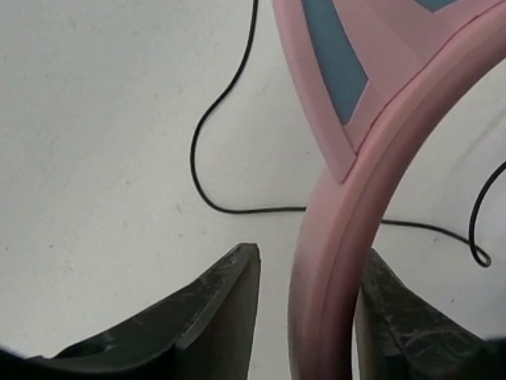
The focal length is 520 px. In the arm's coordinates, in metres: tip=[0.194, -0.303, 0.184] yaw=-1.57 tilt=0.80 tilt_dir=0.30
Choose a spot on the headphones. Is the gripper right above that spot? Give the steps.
Headphones: at (345, 181)
Where the gripper would land: (398, 193)
Error right in the picture ≈ 0.023 m, after correcting for the viewing angle (in raw pixels, the point is left of the landing spot)
Error up in the picture ≈ 0.026 m
Picture right, in the arm's axes = (cos(yaw), sin(yaw)) = (cos(-1.57), sin(-1.57)) = (0.001, -1.000)
Picture up, in the arm's axes = (-sin(yaw), cos(yaw)) = (1.000, 0.001)
Move = error right × picture right + error up × picture up = 0.023 × (0.001, -1.000) + 0.026 × (1.000, 0.001) = (0.026, -0.023) m
New position = tip + move = (0.194, -0.303) + (0.026, -0.023) = (0.220, -0.326) m
Distance to move = √(0.026² + (-0.023)²) = 0.035 m
Lined up (within 0.02 m)? 0.035 ≥ 0.02, so no
